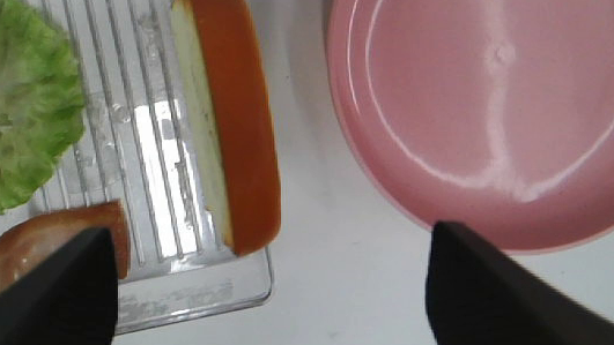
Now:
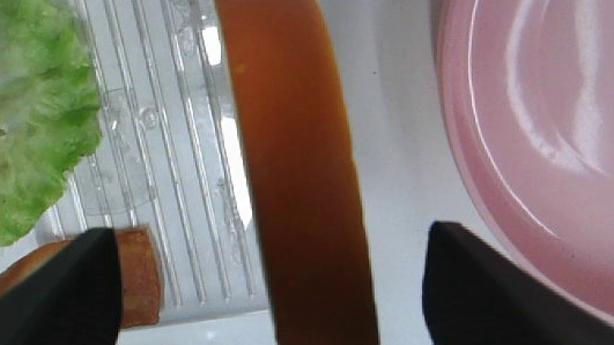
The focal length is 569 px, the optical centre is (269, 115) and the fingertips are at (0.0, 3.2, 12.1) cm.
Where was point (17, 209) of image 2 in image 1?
[18, 183]
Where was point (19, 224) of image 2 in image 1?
[19, 195]
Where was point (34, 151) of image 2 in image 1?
[32, 139]
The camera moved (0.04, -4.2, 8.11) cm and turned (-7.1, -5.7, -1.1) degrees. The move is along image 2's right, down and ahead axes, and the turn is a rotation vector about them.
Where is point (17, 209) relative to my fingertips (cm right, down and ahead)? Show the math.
Match in image 1: (18, 183)
Lens distortion: small
With the camera's turn undone = (18, 183) rotated by (7.1, 5.7, 1.1) degrees = (84, 107)
Parallax in y = 107 − 209 = -102 px
Pixels from centre = 107 − 115 = -8 px
Depth = (focal length × move down − pixels from centre × move ahead) / parallax = (569 × (-4.2) − (-8) × 8.11) / (-102) = (-2389.8 − (-64.88)) / (-102) = -2324.92 / (-102) = 22.8 cm
Right of the camera = (x − centre x) × depth / focal length = (17 − 269) × 22.8 / 569 = -10.1 cm
Down from the camera = (y − centre y) × depth / focal length = (209 − 115) × 22.8 / 569 = 3.8 cm
From the fingertips = (right, down, depth) − fingertips = (-10.1, 3.8, 22.8) − (0.0, 3.2, 12.1) = (-10.1, 0.6, 10.7) cm
Between the fingers? no
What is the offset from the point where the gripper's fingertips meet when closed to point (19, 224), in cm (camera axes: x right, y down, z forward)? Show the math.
Match in image 1: (19, 195)
Lens distortion: small
With the camera's turn undone = (19, 195) rotated by (7.1, 5.7, 1.1) degrees = (85, 118)
Parallax in y = 118 − 224 = -106 px
Pixels from centre = 118 − 115 = 3 px
Depth = (focal length × move down − pixels from centre × move ahead) / parallax = (569 × (-4.2) − 3 × 8.11) / (-106) = (-2389.8 − 24.33) / (-106) = -2414.13 / (-106) = 22.8 cm
Right of the camera = (x − centre x) × depth / focal length = (19 − 269) × 22.8 / 569 = -10.0 cm
Down from the camera = (y − centre y) × depth / focal length = (224 − 115) × 22.8 / 569 = 4.4 cm
From the fingertips = (right, down, depth) − fingertips = (-10.0, 4.4, 22.8) − (0.0, 3.2, 12.1) = (-10.0, 1.2, 10.7) cm
Between the fingers? no
